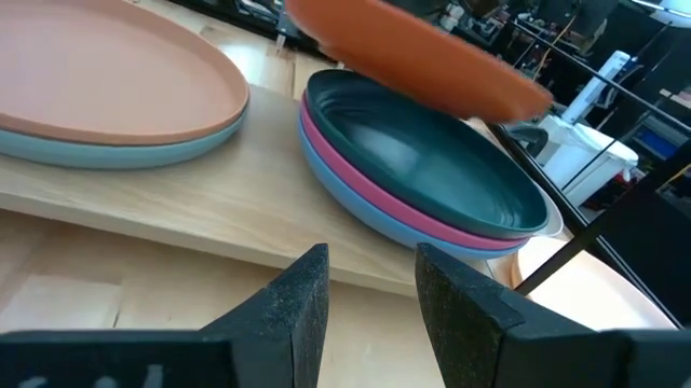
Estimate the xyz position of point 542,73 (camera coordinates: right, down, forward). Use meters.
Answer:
(2.003, -1.229, 3.484)

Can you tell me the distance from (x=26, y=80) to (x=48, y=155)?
8.6 centimetres

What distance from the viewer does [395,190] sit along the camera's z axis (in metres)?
0.185

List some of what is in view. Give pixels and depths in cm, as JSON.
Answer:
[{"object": "dark teal plate", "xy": [433, 151], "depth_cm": 31.7}, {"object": "light blue plate", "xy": [129, 151], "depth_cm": 17.5}, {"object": "magenta plate", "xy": [356, 184], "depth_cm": 19.4}]

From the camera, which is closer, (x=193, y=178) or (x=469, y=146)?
(x=193, y=178)

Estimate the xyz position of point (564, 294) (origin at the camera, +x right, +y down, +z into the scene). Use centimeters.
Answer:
(22.0, 9.9, 34.5)

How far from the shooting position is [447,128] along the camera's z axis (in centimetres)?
33.0

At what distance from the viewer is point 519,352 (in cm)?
5.4

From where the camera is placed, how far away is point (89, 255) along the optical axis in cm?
19.3

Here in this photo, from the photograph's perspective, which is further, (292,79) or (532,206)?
(292,79)

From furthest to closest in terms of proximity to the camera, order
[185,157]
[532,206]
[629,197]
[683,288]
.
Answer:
[683,288]
[532,206]
[185,157]
[629,197]

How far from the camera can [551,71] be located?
3.468m

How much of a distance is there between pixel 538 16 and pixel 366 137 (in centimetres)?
395.3

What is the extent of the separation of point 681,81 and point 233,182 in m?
4.425

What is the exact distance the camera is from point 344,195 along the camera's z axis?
0.204 m

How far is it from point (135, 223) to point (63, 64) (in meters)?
0.153

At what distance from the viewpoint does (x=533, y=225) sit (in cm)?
22.3

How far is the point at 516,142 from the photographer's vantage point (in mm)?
590
